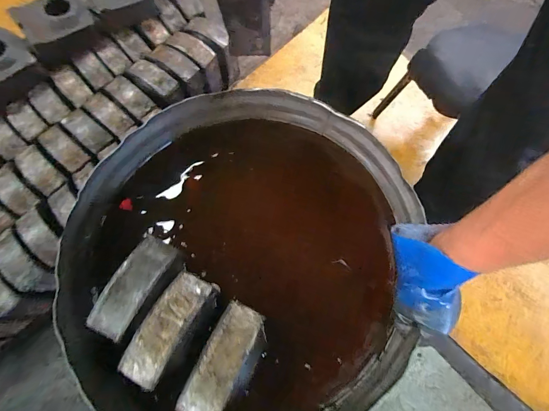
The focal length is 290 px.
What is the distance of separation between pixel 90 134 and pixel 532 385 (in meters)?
1.372

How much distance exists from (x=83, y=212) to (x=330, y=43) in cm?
65.1

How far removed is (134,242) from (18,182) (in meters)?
0.419

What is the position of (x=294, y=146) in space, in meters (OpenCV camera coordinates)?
(0.053, -0.158, 0.771)

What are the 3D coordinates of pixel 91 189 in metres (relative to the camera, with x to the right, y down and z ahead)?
(-0.308, -0.026, 0.481)

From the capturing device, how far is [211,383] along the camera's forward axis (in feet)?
1.275

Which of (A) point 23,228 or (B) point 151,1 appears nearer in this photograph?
(A) point 23,228

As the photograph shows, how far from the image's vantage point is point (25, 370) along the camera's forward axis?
0.761 metres

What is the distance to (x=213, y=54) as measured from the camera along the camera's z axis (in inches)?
35.54

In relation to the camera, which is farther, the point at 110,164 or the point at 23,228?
the point at 23,228

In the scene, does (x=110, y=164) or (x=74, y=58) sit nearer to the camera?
(x=110, y=164)

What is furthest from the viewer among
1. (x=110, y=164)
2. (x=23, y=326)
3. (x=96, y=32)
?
(x=96, y=32)

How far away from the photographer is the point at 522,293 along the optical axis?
0.849 metres

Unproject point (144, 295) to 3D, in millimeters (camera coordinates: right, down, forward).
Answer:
(-193, 133, 424)

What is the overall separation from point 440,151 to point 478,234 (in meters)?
0.507

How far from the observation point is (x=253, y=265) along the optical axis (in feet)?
2.420

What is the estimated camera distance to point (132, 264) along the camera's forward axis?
439 millimetres

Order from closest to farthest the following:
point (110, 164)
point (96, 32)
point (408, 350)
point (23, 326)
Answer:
1. point (408, 350)
2. point (110, 164)
3. point (23, 326)
4. point (96, 32)

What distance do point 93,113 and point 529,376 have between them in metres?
1.413

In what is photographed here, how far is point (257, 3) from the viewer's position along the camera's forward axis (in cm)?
41.9

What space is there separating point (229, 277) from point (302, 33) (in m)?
0.977

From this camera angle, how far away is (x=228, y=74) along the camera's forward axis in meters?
1.008

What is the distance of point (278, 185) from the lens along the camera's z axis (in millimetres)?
773
